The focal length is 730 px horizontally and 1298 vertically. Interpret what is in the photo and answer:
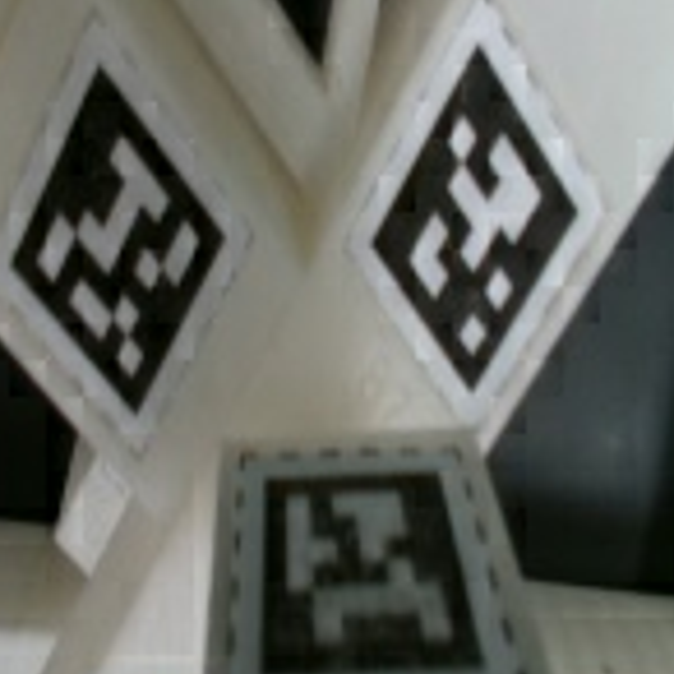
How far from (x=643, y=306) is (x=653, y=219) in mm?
15

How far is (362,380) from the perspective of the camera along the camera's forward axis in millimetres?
104

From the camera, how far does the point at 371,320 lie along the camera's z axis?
102 millimetres

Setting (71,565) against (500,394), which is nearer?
(500,394)

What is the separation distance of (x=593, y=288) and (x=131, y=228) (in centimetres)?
15.4

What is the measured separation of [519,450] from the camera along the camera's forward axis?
22.3cm

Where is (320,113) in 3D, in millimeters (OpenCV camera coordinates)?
(-2, -18, 103)

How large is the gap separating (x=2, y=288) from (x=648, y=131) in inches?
3.43

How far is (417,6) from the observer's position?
0.103 metres

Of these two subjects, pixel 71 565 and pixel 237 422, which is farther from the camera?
pixel 71 565

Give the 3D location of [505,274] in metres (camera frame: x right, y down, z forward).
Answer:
(0.023, -0.005, 0.103)

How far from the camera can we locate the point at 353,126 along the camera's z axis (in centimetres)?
10.3

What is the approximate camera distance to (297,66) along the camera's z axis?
102mm

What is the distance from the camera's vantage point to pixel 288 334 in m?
0.102

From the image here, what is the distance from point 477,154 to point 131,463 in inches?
2.14

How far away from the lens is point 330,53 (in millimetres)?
104

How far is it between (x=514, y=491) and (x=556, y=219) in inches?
5.19

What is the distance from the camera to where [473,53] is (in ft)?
0.315

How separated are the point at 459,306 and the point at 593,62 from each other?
2.5 centimetres

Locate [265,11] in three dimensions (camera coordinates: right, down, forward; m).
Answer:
(-0.010, -0.025, 0.100)
